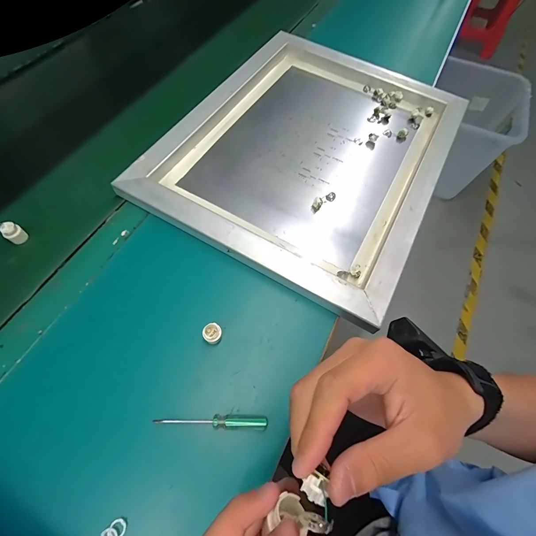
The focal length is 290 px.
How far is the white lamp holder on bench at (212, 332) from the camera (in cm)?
34.9
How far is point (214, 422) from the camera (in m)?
0.304
